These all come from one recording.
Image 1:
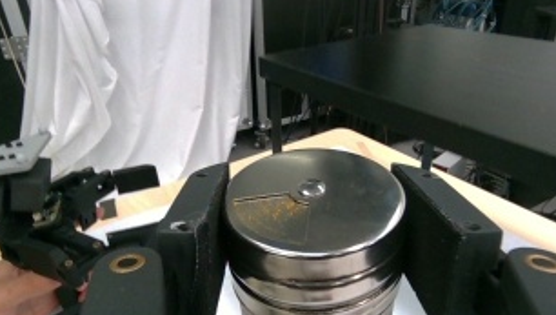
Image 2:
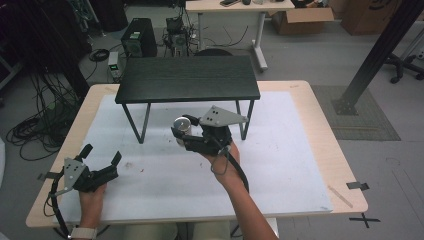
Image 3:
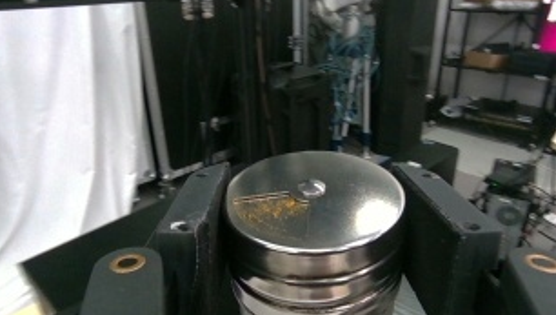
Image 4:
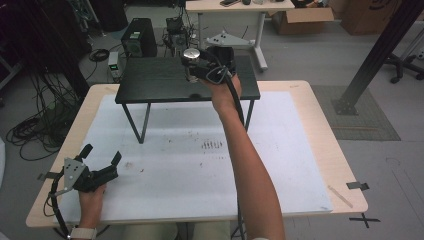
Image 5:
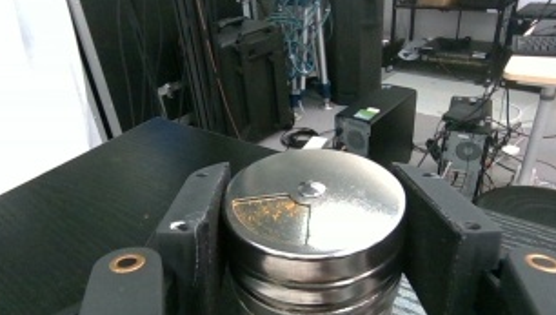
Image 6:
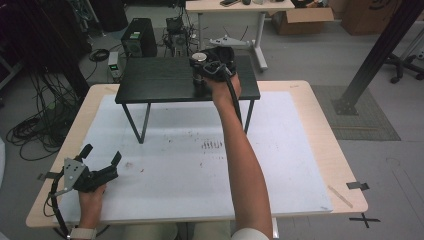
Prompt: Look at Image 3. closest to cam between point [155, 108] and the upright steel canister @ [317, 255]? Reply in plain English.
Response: Out of point [155, 108] and the upright steel canister @ [317, 255], closest to the camera is the upright steel canister @ [317, 255].

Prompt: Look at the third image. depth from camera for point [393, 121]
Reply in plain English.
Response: Looking through the camera, point [393, 121] is about 238.0 centimeters away.

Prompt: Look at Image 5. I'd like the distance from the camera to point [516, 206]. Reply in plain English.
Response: Relative to the camera, point [516, 206] sits at a depth of 89.1 centimeters.

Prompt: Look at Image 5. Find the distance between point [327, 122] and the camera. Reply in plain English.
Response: The scene depth at point [327, 122] is 234.4 centimeters.

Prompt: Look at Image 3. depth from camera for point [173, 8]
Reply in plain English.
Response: In camera coordinates, point [173, 8] has a depth of 182.3 centimeters.

